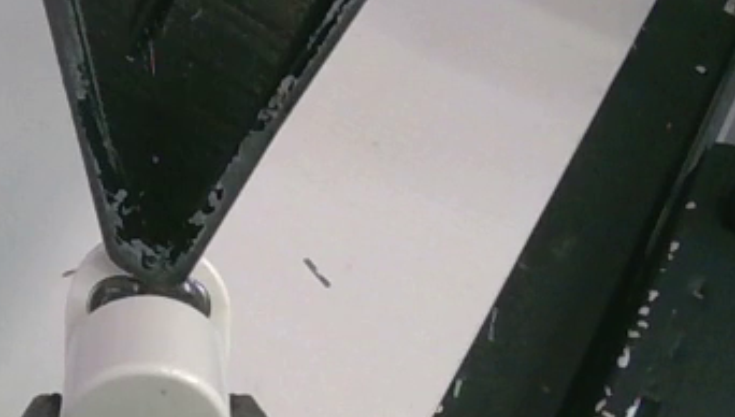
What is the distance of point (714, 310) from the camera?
0.319 meters

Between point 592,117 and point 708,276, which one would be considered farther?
point 592,117

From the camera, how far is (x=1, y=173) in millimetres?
301

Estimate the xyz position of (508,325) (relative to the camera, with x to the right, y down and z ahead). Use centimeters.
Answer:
(4.3, 3.8, 30.9)

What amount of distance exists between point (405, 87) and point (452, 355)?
10.7 centimetres

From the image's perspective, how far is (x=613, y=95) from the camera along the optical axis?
0.372 meters

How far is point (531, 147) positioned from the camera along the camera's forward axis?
0.348 m

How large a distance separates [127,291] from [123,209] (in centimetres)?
1.2

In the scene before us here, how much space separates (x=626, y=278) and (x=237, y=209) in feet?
0.426

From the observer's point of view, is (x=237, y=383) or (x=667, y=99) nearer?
(x=237, y=383)

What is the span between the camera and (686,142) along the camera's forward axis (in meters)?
0.367

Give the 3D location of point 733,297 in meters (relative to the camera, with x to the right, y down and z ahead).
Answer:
(0.113, 0.030, 0.322)

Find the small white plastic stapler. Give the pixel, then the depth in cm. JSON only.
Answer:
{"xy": [147, 353], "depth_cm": 10.9}

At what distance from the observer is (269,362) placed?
0.282 m

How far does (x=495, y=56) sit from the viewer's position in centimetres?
36.9

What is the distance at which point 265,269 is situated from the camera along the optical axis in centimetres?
30.0

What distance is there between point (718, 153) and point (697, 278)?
5.2 centimetres

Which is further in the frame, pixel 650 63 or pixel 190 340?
pixel 650 63
